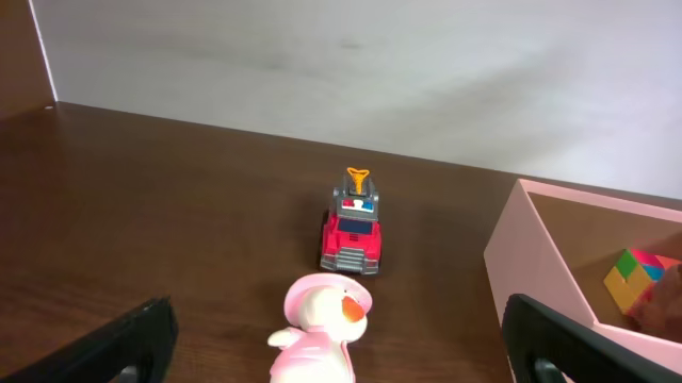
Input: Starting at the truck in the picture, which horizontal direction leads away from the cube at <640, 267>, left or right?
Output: Left.
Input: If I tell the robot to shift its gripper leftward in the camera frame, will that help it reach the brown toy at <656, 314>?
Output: No.
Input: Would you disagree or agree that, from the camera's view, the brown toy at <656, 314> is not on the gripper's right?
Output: Disagree.
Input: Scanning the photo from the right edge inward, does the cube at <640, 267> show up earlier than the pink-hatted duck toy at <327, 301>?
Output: Yes.
